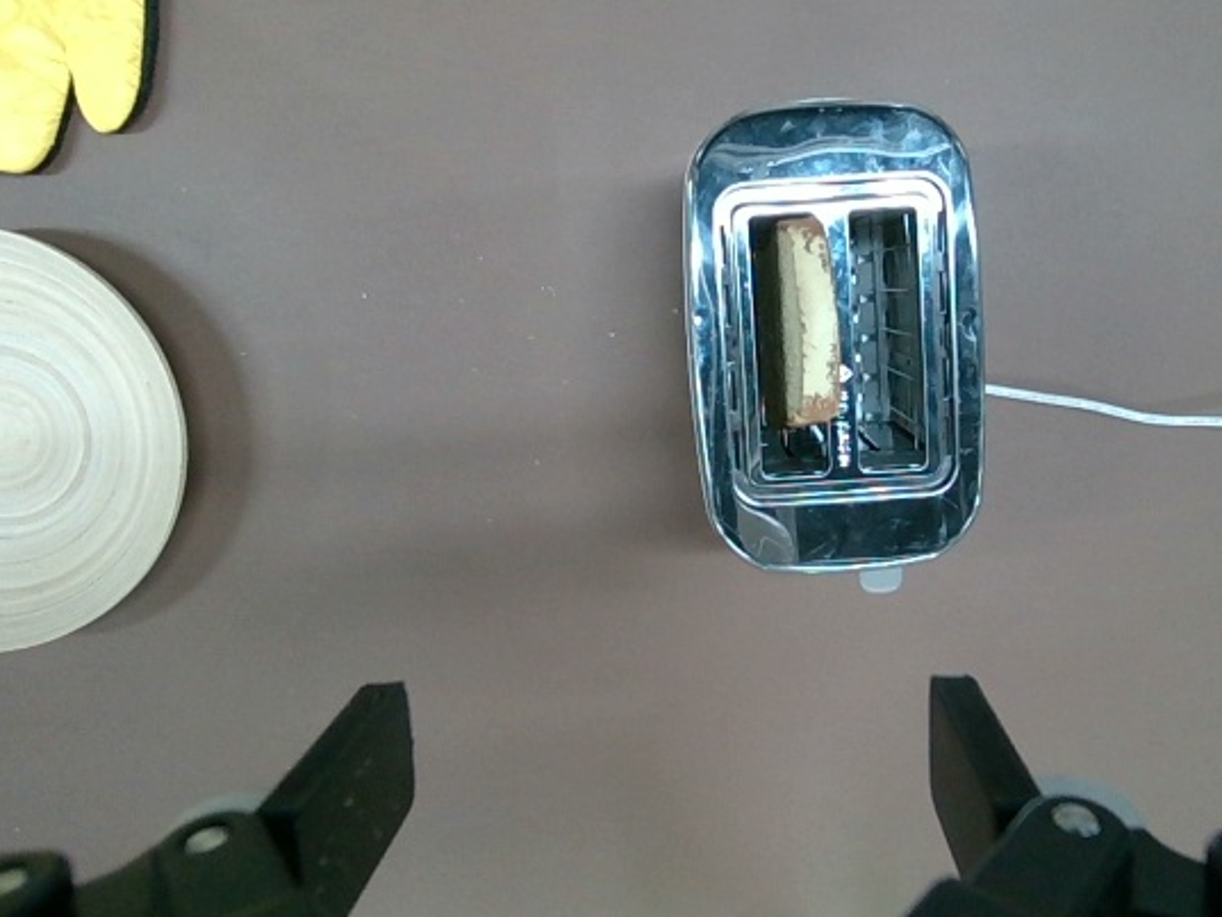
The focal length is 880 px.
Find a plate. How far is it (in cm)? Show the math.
Position in the image: (89, 406)
Opposite edges: (91, 271), (91, 622)
Size in the image = 622 − 271 = 351 px
Actual size ≈ 25.8 cm
Depth = focal length × actual size / size in the image = 880 × 25.8 / 351 = 64.7 cm
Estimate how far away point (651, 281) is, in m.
0.636
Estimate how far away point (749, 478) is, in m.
0.469
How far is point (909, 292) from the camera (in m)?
0.487
